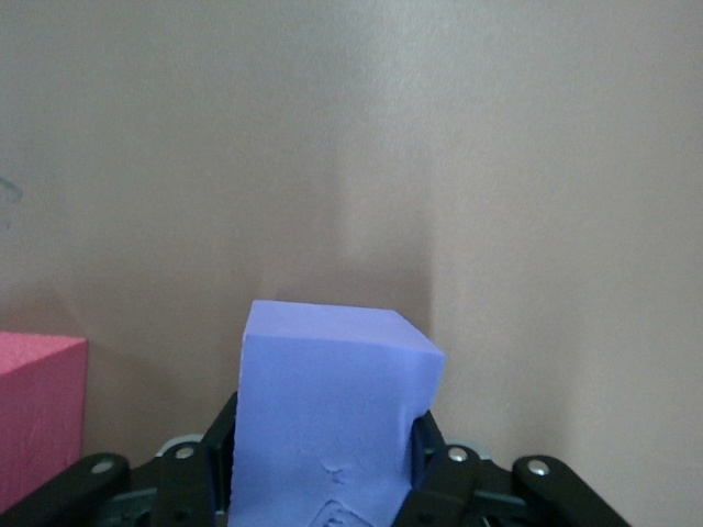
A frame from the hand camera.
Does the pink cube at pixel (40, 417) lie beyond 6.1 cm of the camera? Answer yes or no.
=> yes
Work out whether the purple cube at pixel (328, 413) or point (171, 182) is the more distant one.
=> point (171, 182)
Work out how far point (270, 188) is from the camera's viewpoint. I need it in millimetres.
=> 178 mm
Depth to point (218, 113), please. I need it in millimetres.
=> 175 mm
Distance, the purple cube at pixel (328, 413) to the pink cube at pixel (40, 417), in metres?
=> 0.111 m
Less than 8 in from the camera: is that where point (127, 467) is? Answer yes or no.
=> yes
